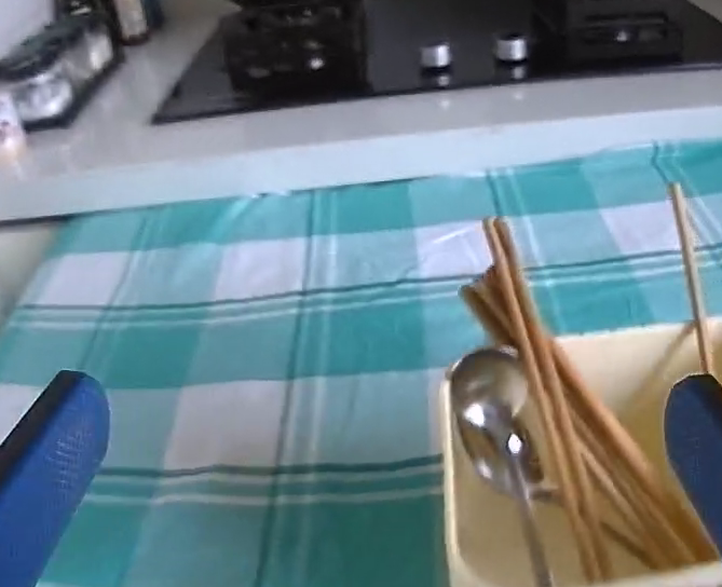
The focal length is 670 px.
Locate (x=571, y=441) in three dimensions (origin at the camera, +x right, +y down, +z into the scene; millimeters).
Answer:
(91, 67, 280)

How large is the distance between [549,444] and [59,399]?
226mm

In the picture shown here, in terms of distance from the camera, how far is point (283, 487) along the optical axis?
1.299 ft

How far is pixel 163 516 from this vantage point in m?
0.386

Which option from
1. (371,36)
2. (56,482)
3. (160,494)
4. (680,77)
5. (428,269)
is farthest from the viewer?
(371,36)

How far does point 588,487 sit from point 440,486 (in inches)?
4.58

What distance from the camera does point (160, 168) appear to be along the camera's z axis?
0.641 m

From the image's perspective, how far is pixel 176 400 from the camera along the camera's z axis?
1.516ft

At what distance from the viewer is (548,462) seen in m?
0.285

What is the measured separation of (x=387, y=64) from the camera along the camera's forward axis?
76.2cm

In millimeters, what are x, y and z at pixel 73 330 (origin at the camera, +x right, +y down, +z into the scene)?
(-244, 38, 534)

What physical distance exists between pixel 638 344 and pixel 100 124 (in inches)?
26.20

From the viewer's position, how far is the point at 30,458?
0.091m

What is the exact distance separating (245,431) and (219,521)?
7.1 centimetres

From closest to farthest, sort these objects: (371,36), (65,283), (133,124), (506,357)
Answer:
(506,357), (65,283), (133,124), (371,36)

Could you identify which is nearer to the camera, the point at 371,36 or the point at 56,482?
the point at 56,482

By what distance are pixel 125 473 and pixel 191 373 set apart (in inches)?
3.76

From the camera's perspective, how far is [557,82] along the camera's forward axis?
0.672 m

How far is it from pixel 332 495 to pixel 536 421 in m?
0.154

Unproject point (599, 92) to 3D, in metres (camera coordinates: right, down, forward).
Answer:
(0.251, -0.206, 0.644)

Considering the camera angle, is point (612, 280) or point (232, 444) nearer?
point (232, 444)

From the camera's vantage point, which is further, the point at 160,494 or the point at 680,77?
the point at 680,77

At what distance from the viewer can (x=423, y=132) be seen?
0.617 meters
